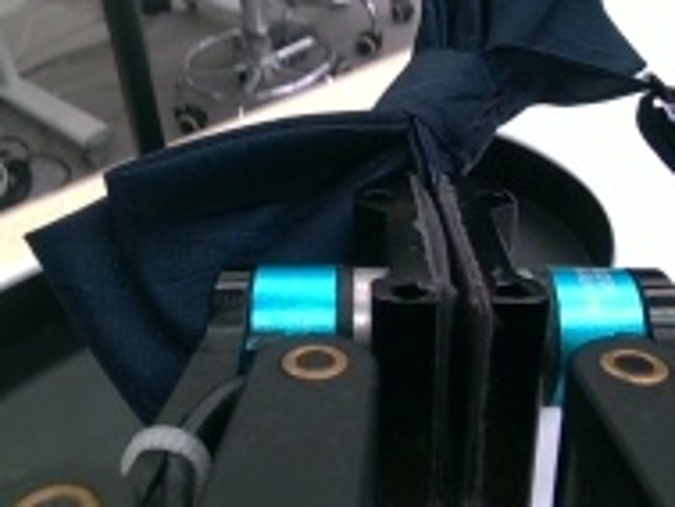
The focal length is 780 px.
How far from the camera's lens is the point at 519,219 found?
0.342 metres

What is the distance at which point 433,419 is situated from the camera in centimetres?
8.3

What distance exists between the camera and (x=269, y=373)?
0.071 meters

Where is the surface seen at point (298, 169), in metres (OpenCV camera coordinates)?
(-0.006, -0.013, 0.117)

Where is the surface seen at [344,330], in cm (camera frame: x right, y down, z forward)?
(0.1, 0.8, 8.4)

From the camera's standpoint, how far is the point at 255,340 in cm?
8.3

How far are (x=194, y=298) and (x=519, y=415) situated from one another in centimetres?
5.5

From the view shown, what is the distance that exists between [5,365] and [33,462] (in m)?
0.049

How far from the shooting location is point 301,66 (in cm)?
164.1

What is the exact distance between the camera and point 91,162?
162.2 centimetres

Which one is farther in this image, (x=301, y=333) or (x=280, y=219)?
(x=280, y=219)

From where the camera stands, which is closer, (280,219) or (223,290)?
(223,290)

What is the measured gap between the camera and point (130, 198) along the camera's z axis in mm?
116

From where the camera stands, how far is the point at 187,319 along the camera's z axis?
11.8 cm

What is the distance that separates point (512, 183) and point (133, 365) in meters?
0.261

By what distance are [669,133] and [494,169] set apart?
0.780ft

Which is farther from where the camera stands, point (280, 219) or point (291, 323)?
point (280, 219)

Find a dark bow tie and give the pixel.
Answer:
[380, 158]
